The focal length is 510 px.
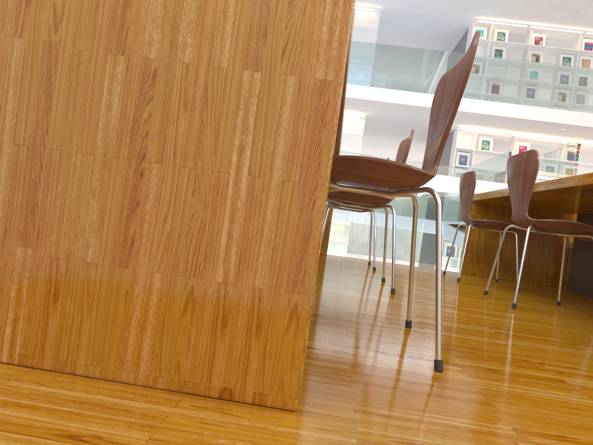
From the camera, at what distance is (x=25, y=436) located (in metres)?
0.54

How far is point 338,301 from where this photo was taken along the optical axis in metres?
1.72

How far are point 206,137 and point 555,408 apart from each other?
738 millimetres

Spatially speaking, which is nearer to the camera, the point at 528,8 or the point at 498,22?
the point at 528,8

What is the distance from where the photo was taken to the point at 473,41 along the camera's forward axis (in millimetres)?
1023

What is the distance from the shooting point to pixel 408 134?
11.1 metres

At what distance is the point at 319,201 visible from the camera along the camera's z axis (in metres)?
0.70

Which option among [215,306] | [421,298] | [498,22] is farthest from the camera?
[498,22]

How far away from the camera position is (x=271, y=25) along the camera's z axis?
0.70 metres

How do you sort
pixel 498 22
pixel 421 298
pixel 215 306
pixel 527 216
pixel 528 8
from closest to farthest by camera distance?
pixel 215 306
pixel 421 298
pixel 527 216
pixel 528 8
pixel 498 22

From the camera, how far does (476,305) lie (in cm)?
214

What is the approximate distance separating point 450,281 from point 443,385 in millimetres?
2270

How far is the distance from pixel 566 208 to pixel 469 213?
2.38ft

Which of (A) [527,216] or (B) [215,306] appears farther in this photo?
(A) [527,216]

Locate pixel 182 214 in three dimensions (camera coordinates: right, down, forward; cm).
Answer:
(-16, -1, 71)

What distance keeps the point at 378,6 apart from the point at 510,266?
7.19 meters

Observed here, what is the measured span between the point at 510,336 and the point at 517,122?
26.5 feet

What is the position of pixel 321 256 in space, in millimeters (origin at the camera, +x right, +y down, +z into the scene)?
(176, 242, 3668)

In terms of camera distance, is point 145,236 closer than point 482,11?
Yes

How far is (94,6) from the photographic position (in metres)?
0.72

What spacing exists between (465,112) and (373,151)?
17.8 feet

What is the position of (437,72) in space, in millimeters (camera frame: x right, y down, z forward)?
(2357, -2512, 8585)

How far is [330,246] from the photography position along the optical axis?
3.96 metres
